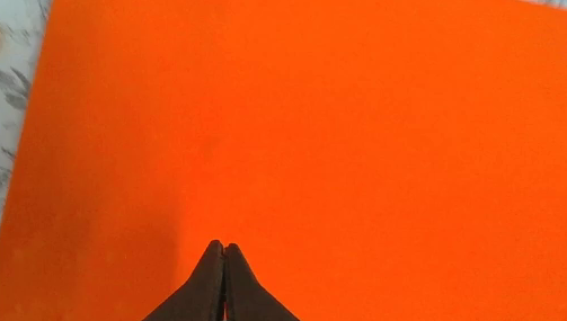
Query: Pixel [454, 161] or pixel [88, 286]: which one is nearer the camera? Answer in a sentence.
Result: Pixel [88, 286] is nearer the lens.
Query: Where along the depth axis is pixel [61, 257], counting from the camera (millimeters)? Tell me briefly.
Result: Maybe 187 mm.
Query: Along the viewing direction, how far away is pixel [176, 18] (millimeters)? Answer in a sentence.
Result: I'd say 220 mm.
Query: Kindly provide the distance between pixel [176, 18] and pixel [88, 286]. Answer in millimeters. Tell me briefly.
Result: Close to 124 mm.
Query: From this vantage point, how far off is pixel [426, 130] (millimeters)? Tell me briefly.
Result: Roughly 235 mm from the viewpoint.
